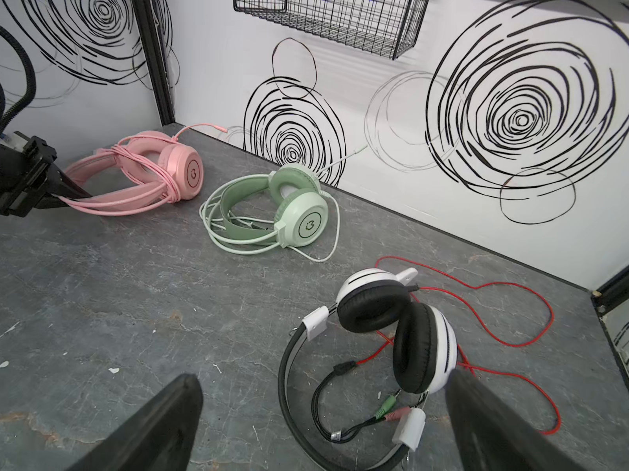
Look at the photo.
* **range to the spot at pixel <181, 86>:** 79.0 cm
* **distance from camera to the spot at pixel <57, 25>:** 56.5 cm
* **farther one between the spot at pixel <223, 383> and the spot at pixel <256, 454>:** The spot at pixel <223, 383>
